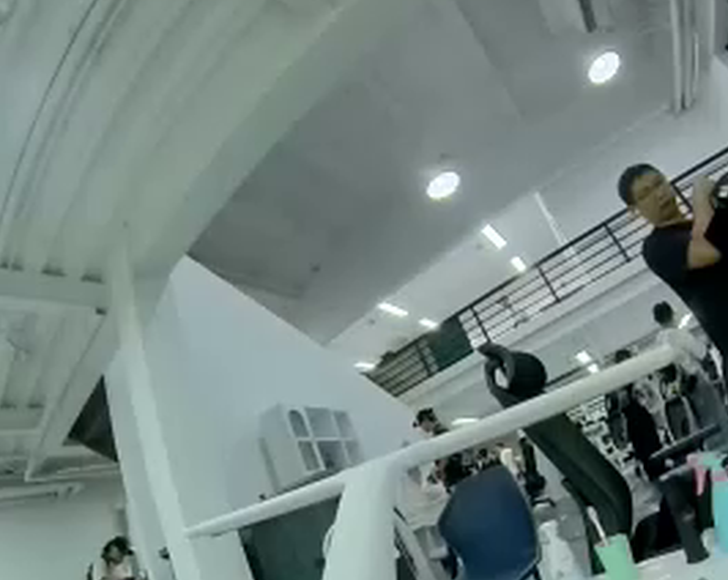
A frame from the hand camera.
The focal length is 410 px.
As far as I can tell, the white blade at pixel (447, 450) is 0.15 m from the camera.
Of point (603, 288) and point (28, 274), the shallower in depth is point (28, 274).
Comparing point (499, 129) and point (110, 307), the smaller distance from the camera belongs to point (110, 307).
The distance from the camera to point (316, 441) is 2.76 m.
Comparing point (283, 534) with point (562, 337), the object at greater depth is point (562, 337).
The direct distance between point (110, 307) and the white blade at pixel (447, 450) works out to 2.20 m.
Point (316, 441) and point (562, 337) are 3.64 m apart.
Measured point to point, point (603, 288) and point (283, 534) are 4.85 m apart.
